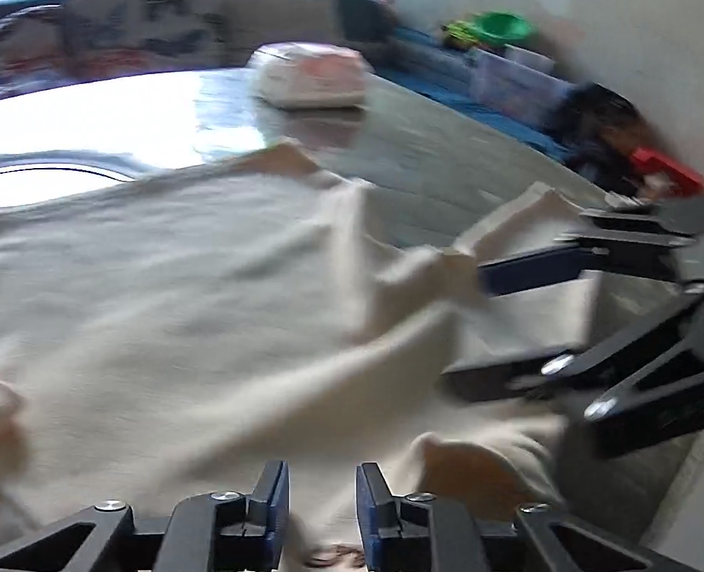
depth order the sofa near (73, 34) vs the round grey table near (37, 133) - farther ... the sofa
pixel (396, 429) depth (from camera) ... 8 in
distant one of pixel (608, 400), the cream long-sleeved garment near (179, 303) ... the cream long-sleeved garment near (179, 303)
front-most of pixel (429, 10), pixel (344, 441) ... pixel (344, 441)
camera depth of pixel (194, 211) ... 13 in
depth of pixel (587, 267) ... 9 in
